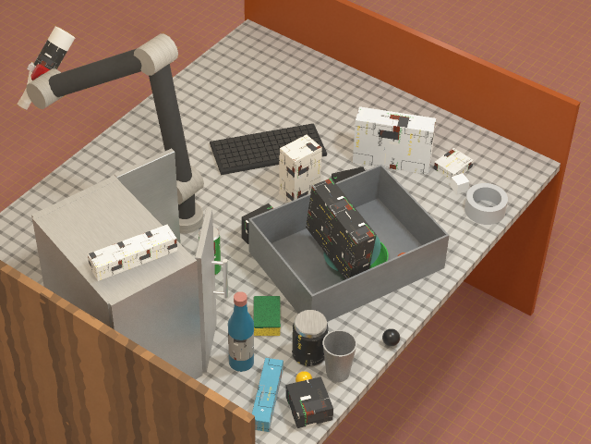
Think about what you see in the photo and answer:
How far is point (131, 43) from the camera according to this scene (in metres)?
5.008

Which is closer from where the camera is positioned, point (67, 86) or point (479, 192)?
point (67, 86)

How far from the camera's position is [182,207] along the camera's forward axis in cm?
336.9

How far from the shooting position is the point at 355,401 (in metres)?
3.055

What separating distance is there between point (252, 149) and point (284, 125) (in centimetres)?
15.2

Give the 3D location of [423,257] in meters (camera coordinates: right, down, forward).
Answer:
(0.317, 0.088, 3.258)

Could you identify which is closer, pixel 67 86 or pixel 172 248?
pixel 172 248

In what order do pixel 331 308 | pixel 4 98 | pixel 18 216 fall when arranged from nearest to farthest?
pixel 331 308 < pixel 18 216 < pixel 4 98

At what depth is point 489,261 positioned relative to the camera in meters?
4.041

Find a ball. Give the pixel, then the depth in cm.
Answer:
(391,338), 312.8 cm

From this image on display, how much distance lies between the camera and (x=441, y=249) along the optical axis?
3279mm

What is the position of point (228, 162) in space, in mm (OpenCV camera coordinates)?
(-182, -162, 3582)

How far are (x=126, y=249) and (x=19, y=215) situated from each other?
0.771 metres

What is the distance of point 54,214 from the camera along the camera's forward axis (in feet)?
9.511

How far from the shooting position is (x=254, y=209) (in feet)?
11.414

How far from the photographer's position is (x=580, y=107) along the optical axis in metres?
4.786

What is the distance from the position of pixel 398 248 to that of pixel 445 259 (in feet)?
0.440

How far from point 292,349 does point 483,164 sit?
861 millimetres
